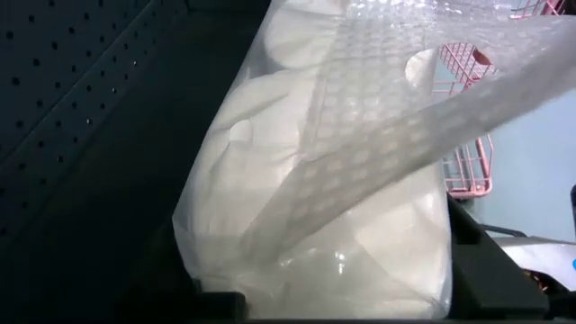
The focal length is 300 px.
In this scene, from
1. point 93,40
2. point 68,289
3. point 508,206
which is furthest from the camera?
point 508,206

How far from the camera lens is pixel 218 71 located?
0.356 m

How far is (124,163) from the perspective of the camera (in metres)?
0.298

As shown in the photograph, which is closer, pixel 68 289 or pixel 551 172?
pixel 68 289

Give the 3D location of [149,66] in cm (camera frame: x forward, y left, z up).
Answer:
(37.6, 17.6, 12.7)

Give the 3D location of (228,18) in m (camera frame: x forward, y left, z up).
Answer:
(0.417, 0.085, 0.208)

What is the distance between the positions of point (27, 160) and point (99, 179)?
5.6cm

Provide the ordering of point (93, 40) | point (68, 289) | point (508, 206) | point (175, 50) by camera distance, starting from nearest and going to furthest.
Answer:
1. point (68, 289)
2. point (93, 40)
3. point (175, 50)
4. point (508, 206)

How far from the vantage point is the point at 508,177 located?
1.255 metres

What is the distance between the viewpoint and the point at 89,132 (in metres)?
0.314

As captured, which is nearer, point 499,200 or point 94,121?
point 94,121

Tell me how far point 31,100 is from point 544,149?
1.713 meters

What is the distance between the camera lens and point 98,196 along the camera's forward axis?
27.8cm

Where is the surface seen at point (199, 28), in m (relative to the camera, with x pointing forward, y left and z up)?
(0.414, 0.124, 0.193)

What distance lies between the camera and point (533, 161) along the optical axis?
50.79 inches

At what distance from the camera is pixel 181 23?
42.5cm

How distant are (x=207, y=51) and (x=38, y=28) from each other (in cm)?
17.1

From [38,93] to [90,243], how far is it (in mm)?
140

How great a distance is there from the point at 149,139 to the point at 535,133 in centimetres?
163.0

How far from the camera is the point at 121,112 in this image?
13.19 inches

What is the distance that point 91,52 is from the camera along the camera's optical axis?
0.997ft

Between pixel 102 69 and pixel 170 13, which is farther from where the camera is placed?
pixel 170 13
